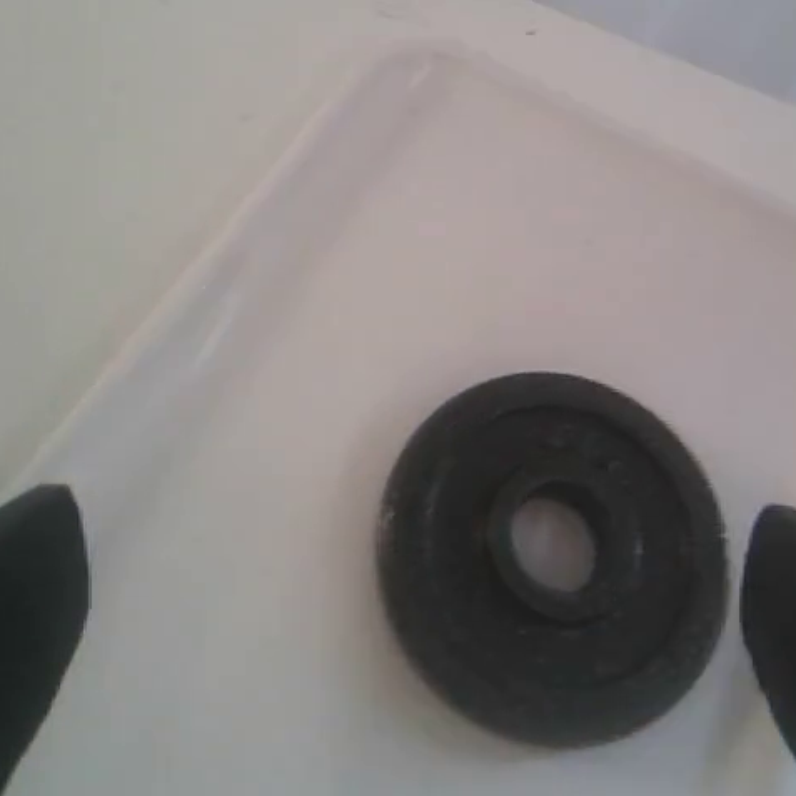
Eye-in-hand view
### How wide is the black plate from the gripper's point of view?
89 millimetres.

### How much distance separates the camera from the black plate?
210 millimetres.

